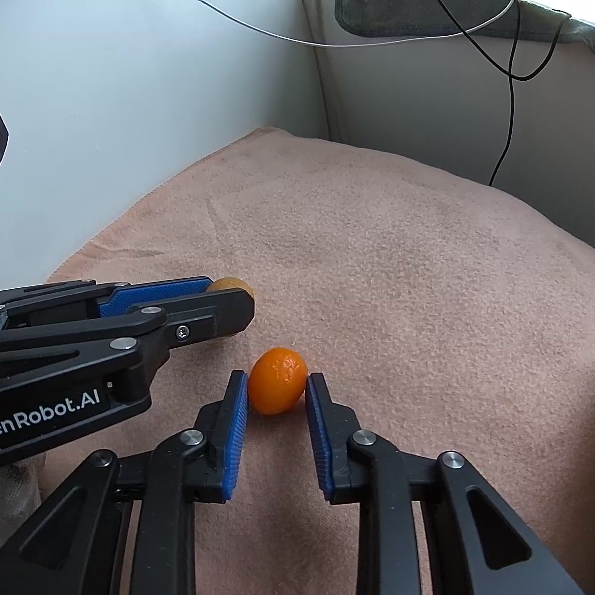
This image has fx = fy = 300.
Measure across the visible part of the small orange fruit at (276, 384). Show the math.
Real size ≈ 2.9 cm
Edge pixels: (271, 416), (283, 348)
Apparent size = sqrt((283 - 271)^2 + (416 - 348)^2) = 69 px
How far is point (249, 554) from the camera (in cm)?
8.6
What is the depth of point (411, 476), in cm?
6.3
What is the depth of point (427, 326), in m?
0.131
